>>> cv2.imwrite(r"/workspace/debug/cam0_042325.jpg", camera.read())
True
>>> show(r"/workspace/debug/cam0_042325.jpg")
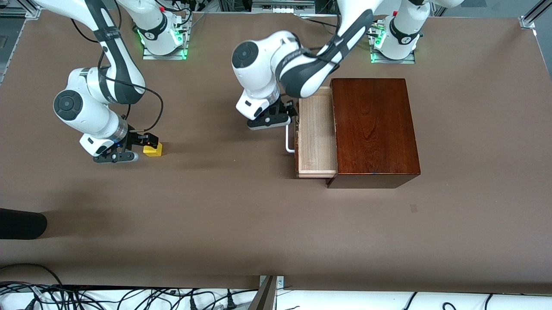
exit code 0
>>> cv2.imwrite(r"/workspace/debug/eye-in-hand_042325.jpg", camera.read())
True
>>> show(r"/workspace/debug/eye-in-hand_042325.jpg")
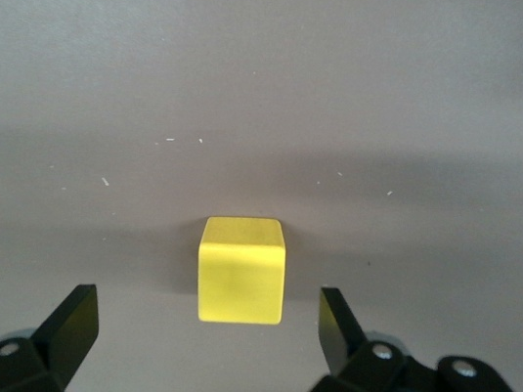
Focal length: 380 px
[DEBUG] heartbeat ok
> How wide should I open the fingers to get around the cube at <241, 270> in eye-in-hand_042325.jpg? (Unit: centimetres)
roughly 5.0cm
